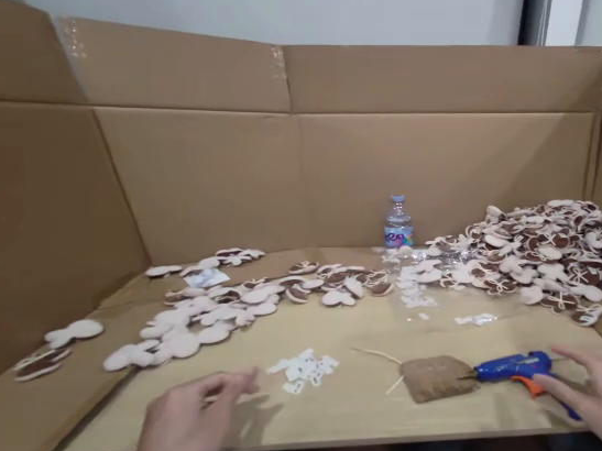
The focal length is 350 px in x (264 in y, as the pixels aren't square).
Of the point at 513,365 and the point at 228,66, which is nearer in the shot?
the point at 513,365

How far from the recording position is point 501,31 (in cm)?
78.0

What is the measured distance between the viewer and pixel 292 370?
0.49 metres

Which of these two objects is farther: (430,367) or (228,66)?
(228,66)

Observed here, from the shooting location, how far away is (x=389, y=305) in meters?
0.60

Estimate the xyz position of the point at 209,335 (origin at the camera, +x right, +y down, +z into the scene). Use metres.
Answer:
(-0.125, 0.221, 0.593)

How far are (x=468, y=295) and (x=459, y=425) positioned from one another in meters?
0.30

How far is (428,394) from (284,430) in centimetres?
16.3

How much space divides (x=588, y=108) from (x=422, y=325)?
75.5cm

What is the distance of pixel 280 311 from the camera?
655mm

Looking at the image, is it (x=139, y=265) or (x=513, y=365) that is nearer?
(x=513, y=365)

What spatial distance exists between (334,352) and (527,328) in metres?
0.30

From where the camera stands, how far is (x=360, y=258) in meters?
0.80

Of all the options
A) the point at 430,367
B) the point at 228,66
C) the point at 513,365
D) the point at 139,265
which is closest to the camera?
the point at 513,365

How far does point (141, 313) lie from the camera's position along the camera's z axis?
71.2cm

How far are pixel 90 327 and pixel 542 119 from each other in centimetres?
101.6

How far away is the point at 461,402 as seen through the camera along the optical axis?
36.9cm

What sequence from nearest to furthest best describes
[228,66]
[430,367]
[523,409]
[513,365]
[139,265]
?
[523,409], [513,365], [430,367], [228,66], [139,265]

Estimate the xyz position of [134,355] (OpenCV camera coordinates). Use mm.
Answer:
(-204, 229, 554)

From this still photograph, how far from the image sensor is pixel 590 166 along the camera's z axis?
2.219 ft

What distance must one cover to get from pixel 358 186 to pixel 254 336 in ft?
1.65

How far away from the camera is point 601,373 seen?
23.3 centimetres

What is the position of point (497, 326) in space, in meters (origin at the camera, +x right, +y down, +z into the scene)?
(0.306, 0.217, 0.489)
